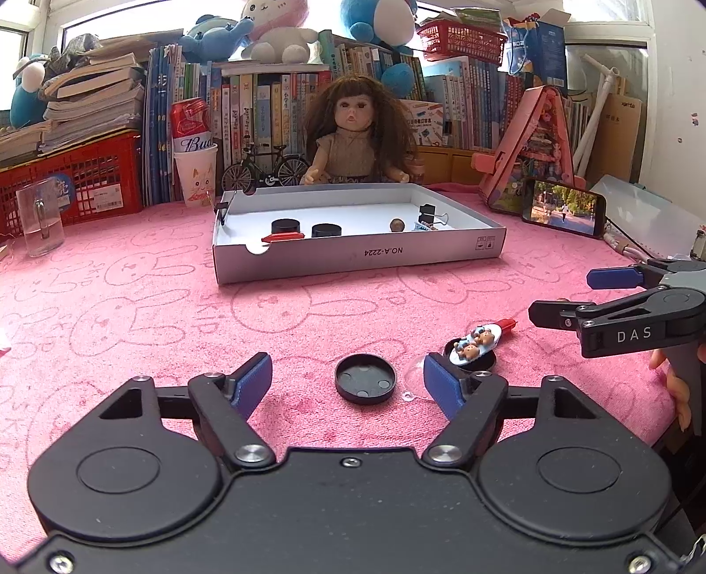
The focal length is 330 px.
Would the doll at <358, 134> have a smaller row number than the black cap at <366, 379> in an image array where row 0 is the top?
yes

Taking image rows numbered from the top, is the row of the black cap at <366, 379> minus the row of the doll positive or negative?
positive

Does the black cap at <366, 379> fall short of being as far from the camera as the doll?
yes

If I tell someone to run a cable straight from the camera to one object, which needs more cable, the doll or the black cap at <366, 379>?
the doll

